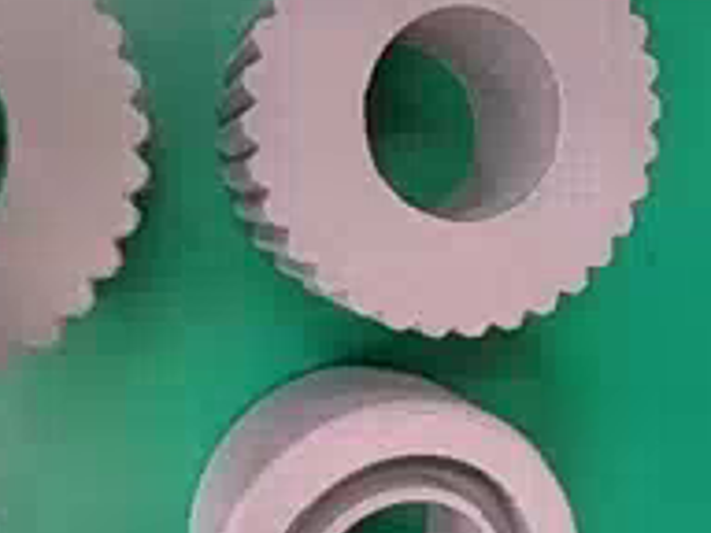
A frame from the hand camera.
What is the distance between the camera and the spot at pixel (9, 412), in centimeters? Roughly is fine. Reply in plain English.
The distance from the camera to the spot at pixel (9, 412) is 22 cm.

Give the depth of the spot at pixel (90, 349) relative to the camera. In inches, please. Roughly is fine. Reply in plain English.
The z-distance from the camera to the spot at pixel (90, 349) is 9 in.

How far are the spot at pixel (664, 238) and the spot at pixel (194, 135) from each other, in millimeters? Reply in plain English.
As the crow flies, the spot at pixel (664, 238) to the spot at pixel (194, 135) is 154 mm.

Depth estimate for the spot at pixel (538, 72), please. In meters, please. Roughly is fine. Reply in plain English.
The spot at pixel (538, 72) sits 0.20 m from the camera.

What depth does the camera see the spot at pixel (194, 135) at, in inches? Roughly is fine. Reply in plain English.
The spot at pixel (194, 135) has a depth from the camera of 9 in.

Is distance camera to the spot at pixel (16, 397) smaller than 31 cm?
yes

